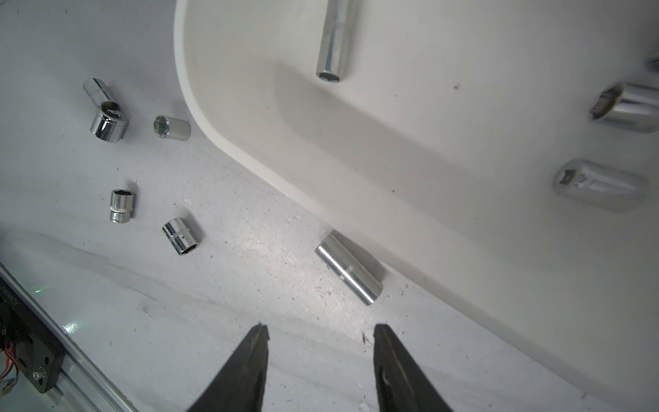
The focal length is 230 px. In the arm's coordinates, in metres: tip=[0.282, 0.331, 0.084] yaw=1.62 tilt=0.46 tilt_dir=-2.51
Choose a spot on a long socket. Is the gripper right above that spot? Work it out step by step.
Long socket: at (349, 267)
Where the gripper would land: (348, 278)
Offset right in the picture ≈ 0.000 m
Offset up in the picture ≈ 0.007 m
Picture right, in the arm's axes = (cos(yaw), sin(yaw)) = (cos(1.62), sin(1.62)) = (-0.049, 0.999)
Picture up, in the arm's axes = (-sin(yaw), cos(yaw)) = (-0.999, -0.049)
Move = offset right × picture right + offset up × picture up = 0.000 × (-0.049, 0.999) + 0.007 × (-0.999, -0.049) = (-0.007, 0.000) m
Goal = tip + move = (0.282, 0.331) + (-0.007, 0.000) = (0.275, 0.331) m
Distance to move = √((-0.007)² + 0.000²) = 0.007 m
Lined up (within 0.02 m)? 0.007 < 0.02, so yes
